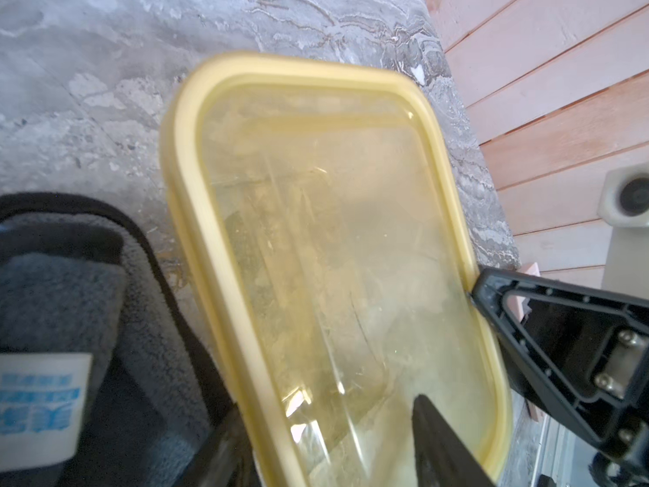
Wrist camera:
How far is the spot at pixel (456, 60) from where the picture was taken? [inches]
14.0 in
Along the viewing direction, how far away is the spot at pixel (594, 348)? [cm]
13.2 cm
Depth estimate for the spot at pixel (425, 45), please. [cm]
28.5 cm
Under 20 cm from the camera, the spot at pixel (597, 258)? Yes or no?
No
